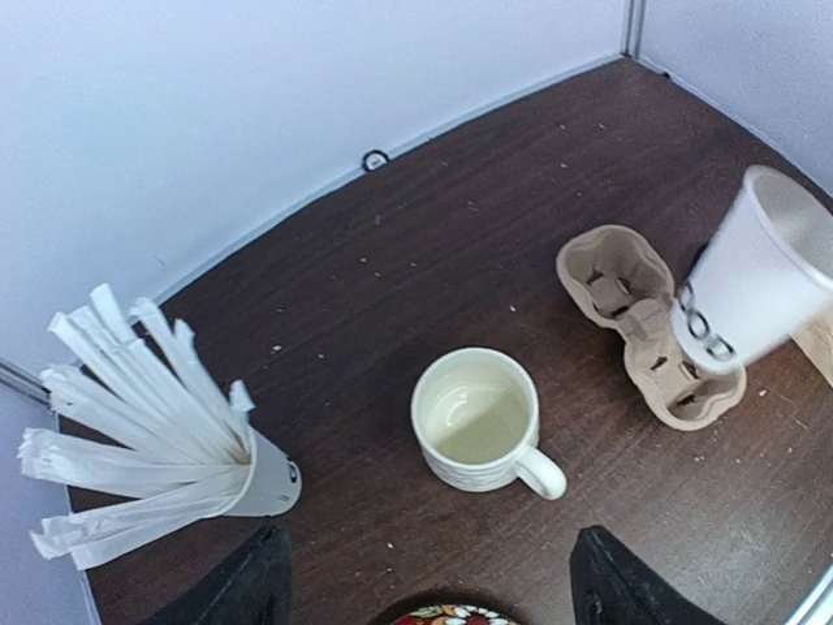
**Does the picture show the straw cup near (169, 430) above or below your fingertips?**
above

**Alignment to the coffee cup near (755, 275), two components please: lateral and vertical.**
7 inches right, then 1 inch up

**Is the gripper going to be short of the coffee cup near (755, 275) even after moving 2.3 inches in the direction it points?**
yes

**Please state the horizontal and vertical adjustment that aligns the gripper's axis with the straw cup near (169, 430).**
8 inches left, then 4 inches down

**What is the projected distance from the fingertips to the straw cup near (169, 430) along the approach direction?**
6 inches

